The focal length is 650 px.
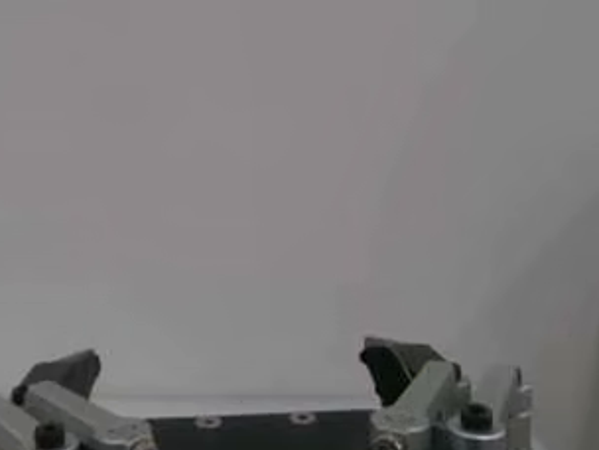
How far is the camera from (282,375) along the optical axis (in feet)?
2.010

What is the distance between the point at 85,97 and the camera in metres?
0.540

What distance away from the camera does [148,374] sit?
60.2 centimetres

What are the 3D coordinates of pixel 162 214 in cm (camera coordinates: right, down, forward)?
(-12.3, -1.0, 56.9)

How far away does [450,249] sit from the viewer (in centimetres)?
59.5

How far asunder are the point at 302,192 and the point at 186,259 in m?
0.120

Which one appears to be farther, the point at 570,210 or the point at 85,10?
the point at 570,210

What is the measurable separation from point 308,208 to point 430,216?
4.16 inches

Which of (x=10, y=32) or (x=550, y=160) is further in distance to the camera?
(x=550, y=160)

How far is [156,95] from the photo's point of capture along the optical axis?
21.46 inches

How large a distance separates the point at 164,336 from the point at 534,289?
13.10 inches

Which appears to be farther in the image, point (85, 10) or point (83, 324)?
point (83, 324)

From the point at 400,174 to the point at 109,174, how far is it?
254 mm

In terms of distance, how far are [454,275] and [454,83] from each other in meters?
0.166

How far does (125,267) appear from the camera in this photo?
57.7 centimetres

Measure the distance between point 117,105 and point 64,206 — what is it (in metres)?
0.103

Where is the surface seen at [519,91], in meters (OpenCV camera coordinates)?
(0.180, -0.111, 0.570)

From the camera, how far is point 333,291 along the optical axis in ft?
1.959

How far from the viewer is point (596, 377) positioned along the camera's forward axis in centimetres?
62.3

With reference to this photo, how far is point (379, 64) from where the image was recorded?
1.822 ft

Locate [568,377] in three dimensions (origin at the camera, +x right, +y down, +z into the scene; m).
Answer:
(0.237, 0.136, 0.627)
